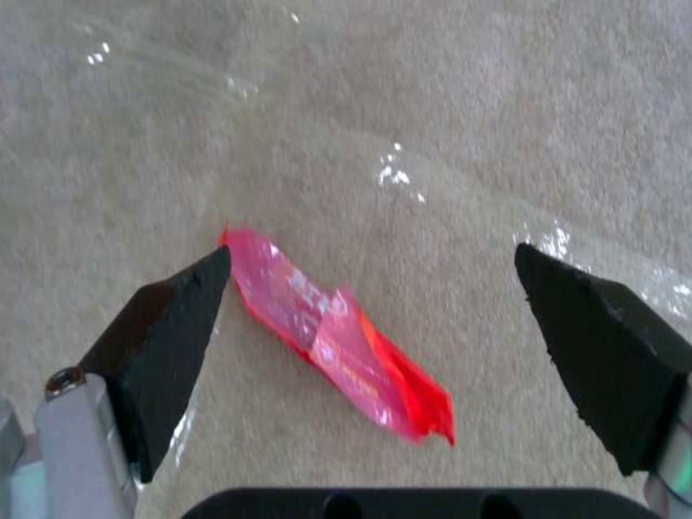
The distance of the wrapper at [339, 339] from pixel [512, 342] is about 18.3 centimeters.
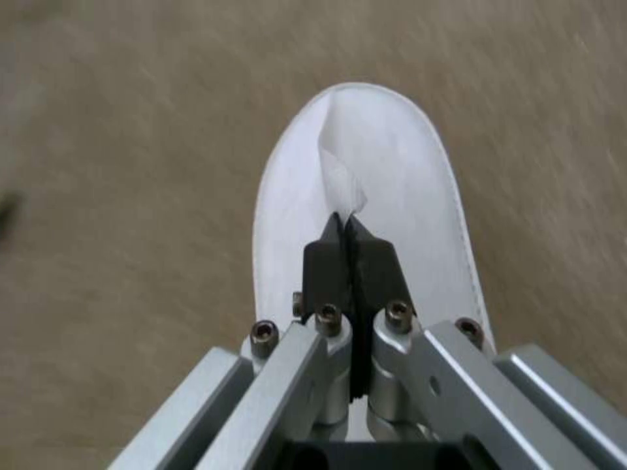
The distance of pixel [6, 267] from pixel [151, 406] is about 26.1 centimeters.
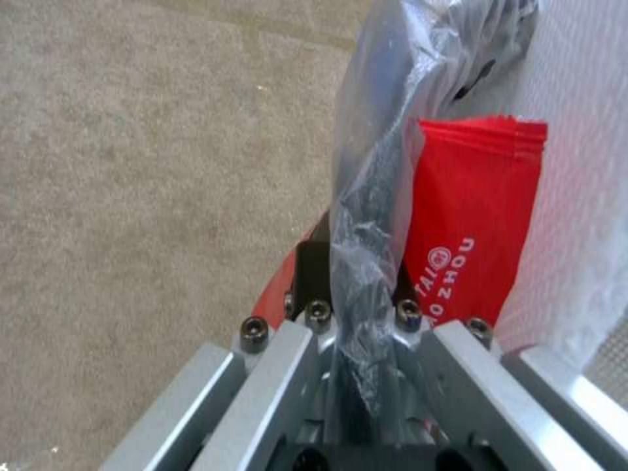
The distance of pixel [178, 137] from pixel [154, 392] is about 31.7 centimeters.
